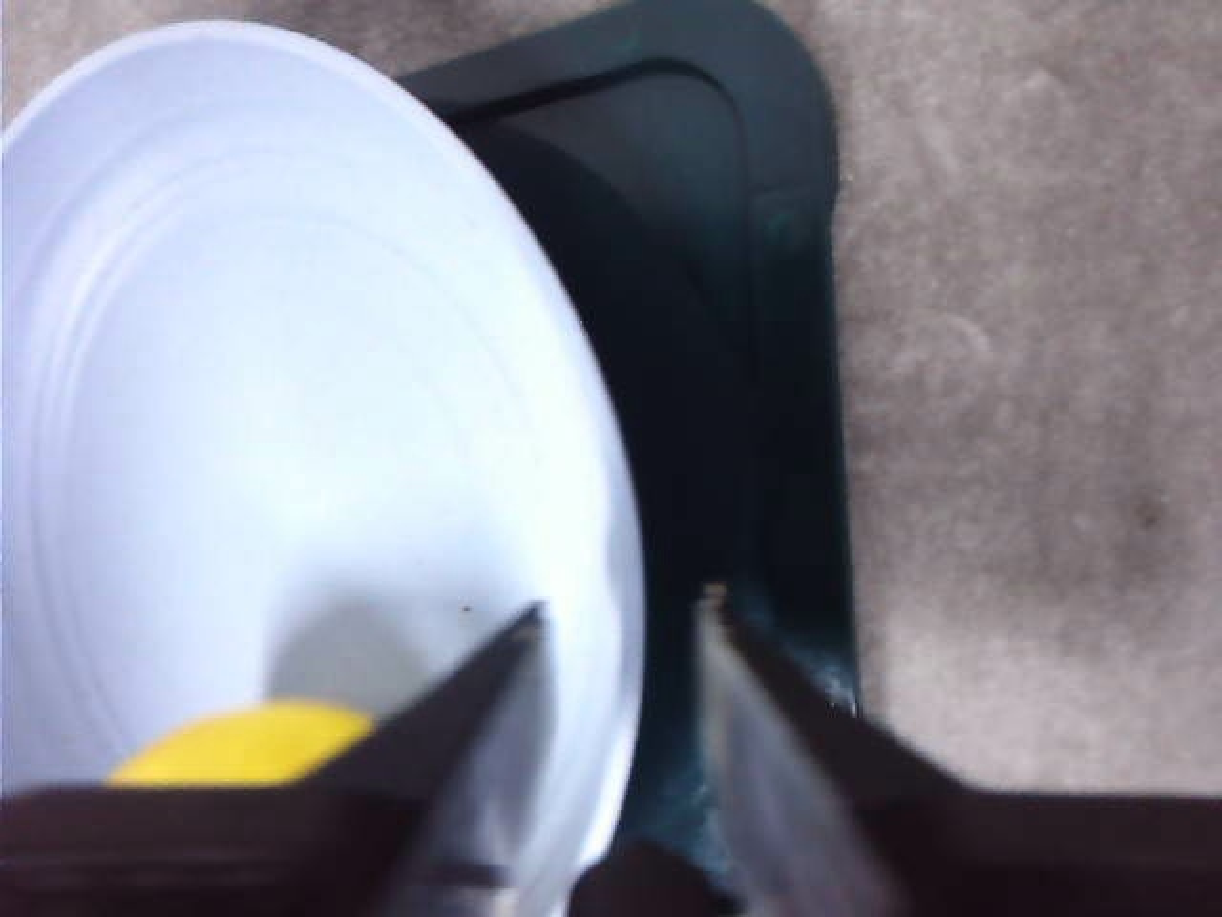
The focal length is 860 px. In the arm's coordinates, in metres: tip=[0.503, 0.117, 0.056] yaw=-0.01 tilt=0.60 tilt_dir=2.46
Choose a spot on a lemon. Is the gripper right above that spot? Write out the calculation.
Lemon: pixel (249, 744)
Where the gripper would land: (633, 662)
Offset right in the image: about -0.073 m
Offset up in the image: about -0.022 m
Image right, in the arm's axes = (cos(yaw), sin(yaw)) = (cos(-0.01), sin(-0.01)) = (1.000, -0.010)
Image up, in the arm's axes = (-sin(yaw), cos(yaw)) = (0.010, 1.000)
Move = offset right * image right + offset up * image up = -0.073 * (1.000, -0.010) + (-0.022) * (0.010, 1.000) = (-0.073, -0.021) m
Goal = tip + move = (0.503, 0.117) + (-0.073, -0.021) = (0.430, 0.096) m
Length of the move = sqrt((-0.073)^2 + (-0.021)^2) = 0.076 m
Lined up (within 0.02 m)? 0.076 >= 0.02, so no
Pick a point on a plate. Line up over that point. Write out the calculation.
Plate: pixel (287, 381)
Where the gripper would land: (633, 662)
Offset right in the image: about -0.092 m
Offset up in the image: about 0.044 m
Image right, in the arm's axes = (cos(yaw), sin(yaw)) = (cos(-0.01), sin(-0.01)) = (1.000, -0.010)
Image up, in the arm's axes = (-sin(yaw), cos(yaw)) = (0.010, 1.000)
Move = offset right * image right + offset up * image up = -0.092 * (1.000, -0.010) + 0.044 * (0.010, 1.000) = (-0.092, 0.045) m
Goal = tip + move = (0.503, 0.117) + (-0.092, 0.045) = (0.411, 0.162) m
Length of the move = sqrt((-0.092)^2 + 0.045^2) = 0.102 m
Lined up before moving (within 0.02 m)? 0.102 >= 0.02, so no
